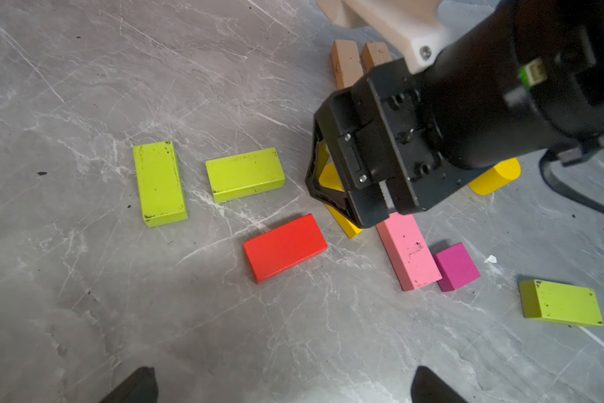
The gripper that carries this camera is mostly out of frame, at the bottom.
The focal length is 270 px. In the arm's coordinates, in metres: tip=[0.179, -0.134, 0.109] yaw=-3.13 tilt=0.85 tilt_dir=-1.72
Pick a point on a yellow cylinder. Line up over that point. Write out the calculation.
Yellow cylinder: pixel (505, 171)
Where the gripper would land: (257, 362)
Error right in the picture ≈ 0.219 m
Error up in the picture ≈ 0.144 m
Picture right, in the arm's axes = (cos(yaw), sin(yaw)) = (cos(-3.13), sin(-3.13)) = (-1.000, -0.012)
Picture up, in the arm's axes = (-sin(yaw), cos(yaw)) = (0.012, -1.000)
Move = error right × picture right + error up × picture up = 0.219 × (-1.000, -0.012) + 0.144 × (0.012, -1.000) = (-0.217, -0.147) m
New position = tip + move = (0.179, -0.134) + (-0.217, -0.147) = (-0.038, -0.281) m
Distance to move = √((-0.217)² + (-0.147)²) = 0.262 m
Lined up before moving (within 0.02 m)? 0.262 ≥ 0.02, so no
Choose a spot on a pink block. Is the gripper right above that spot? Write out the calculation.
Pink block: pixel (410, 257)
Where the gripper would land: (257, 362)
Error right in the picture ≈ 0.122 m
Error up in the picture ≈ 0.072 m
Picture right, in the arm's axes = (cos(yaw), sin(yaw)) = (cos(-3.13), sin(-3.13)) = (-1.000, -0.012)
Picture up, in the arm's axes = (-sin(yaw), cos(yaw)) = (0.012, -1.000)
Move = error right × picture right + error up × picture up = 0.122 × (-1.000, -0.012) + 0.072 × (0.012, -1.000) = (-0.121, -0.073) m
New position = tip + move = (0.179, -0.134) + (-0.121, -0.073) = (0.058, -0.207) m
Distance to move = √((-0.121)² + (-0.073)²) = 0.141 m
Lined up (within 0.02 m)? 0.141 ≥ 0.02, so no
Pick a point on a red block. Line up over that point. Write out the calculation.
Red block: pixel (295, 242)
Where the gripper would land: (257, 362)
Error right in the picture ≈ 0.026 m
Error up in the picture ≈ 0.080 m
Picture right, in the arm's axes = (cos(yaw), sin(yaw)) = (cos(-3.13), sin(-3.13)) = (-1.000, -0.012)
Picture up, in the arm's axes = (-sin(yaw), cos(yaw)) = (0.012, -1.000)
Move = error right × picture right + error up × picture up = 0.026 × (-1.000, -0.012) + 0.080 × (0.012, -1.000) = (-0.025, -0.080) m
New position = tip + move = (0.179, -0.134) + (-0.025, -0.080) = (0.154, -0.214) m
Distance to move = √((-0.025)² + (-0.080)²) = 0.084 m
Lined up before moving (within 0.02 m)? 0.084 ≥ 0.02, so no
